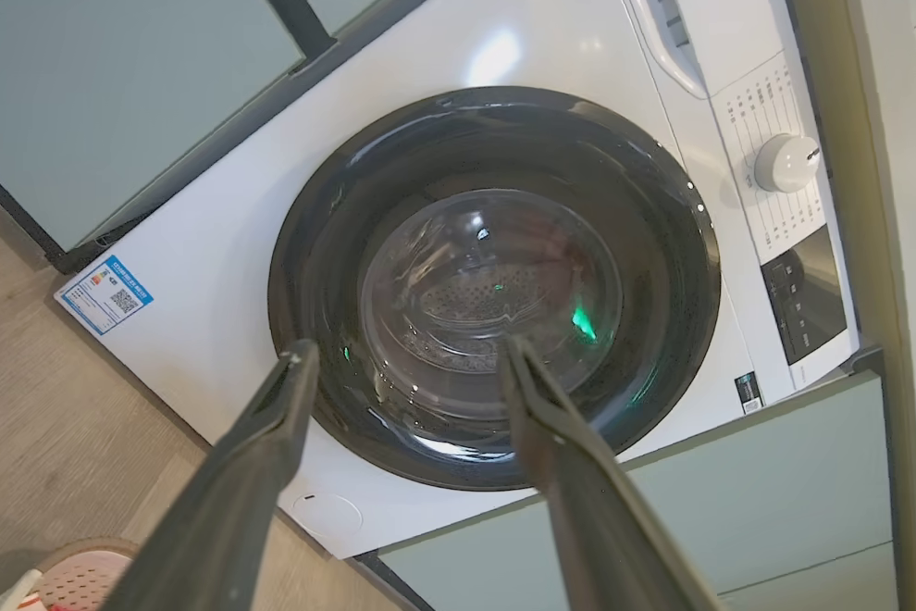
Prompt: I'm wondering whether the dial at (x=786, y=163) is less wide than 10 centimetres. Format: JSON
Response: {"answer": true}

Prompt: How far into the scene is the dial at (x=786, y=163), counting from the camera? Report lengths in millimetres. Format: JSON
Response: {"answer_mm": 418}

